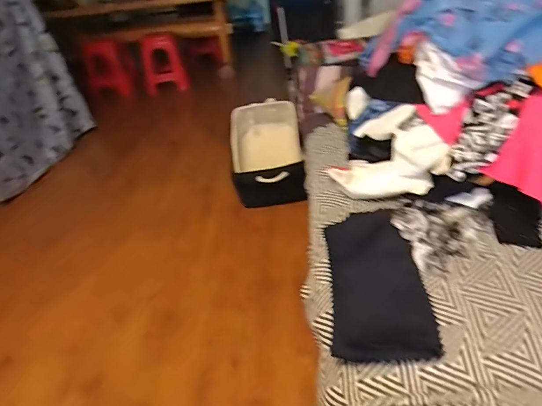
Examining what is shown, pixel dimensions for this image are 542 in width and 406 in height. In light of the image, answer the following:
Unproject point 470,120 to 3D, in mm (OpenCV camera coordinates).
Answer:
(458, -191, 811)

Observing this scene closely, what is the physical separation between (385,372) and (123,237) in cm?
135.5

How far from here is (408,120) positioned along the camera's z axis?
36.52 inches

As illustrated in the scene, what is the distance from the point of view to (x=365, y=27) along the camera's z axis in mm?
1951

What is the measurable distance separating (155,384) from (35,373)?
1.370ft

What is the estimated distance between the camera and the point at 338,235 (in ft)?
2.759

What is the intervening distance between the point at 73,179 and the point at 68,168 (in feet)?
0.261

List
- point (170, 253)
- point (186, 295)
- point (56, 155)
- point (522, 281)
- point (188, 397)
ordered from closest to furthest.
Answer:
point (522, 281), point (188, 397), point (186, 295), point (170, 253), point (56, 155)

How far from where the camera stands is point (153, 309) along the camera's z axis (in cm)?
127.5

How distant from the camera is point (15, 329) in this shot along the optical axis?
1.296 meters

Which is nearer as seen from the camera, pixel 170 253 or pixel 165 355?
pixel 165 355

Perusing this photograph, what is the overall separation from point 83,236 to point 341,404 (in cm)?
138.3

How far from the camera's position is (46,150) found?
7.200 ft

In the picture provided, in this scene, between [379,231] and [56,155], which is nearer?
[379,231]

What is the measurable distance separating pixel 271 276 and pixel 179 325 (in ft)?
1.215

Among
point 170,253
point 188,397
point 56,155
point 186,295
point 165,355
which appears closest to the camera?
point 188,397

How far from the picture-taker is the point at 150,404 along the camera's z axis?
1029 millimetres

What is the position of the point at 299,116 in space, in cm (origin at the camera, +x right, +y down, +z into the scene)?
(13.9, -41.6, 169.5)

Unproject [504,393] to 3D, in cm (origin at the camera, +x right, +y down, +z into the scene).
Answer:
(39.3, 32.2, 59.2)

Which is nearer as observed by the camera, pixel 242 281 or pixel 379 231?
pixel 379 231

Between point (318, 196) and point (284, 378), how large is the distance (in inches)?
21.48

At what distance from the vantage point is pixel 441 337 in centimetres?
66.6

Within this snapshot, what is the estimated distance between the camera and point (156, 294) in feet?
4.388
